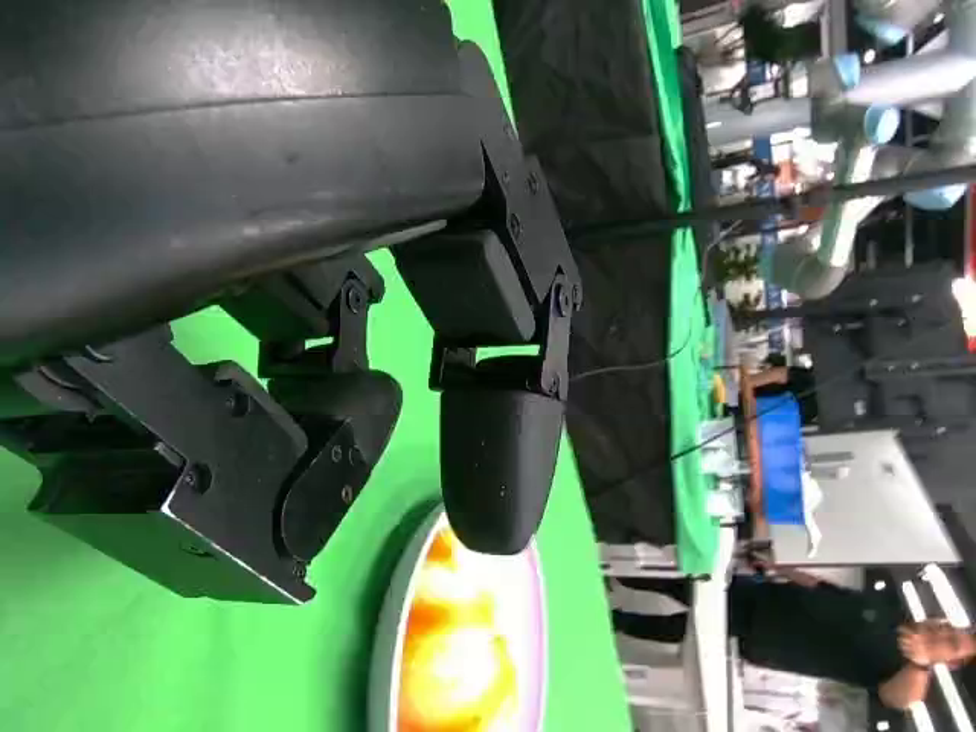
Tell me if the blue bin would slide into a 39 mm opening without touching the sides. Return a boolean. False
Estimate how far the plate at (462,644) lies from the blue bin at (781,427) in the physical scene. 1017 mm
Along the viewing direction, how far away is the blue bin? 1141 mm
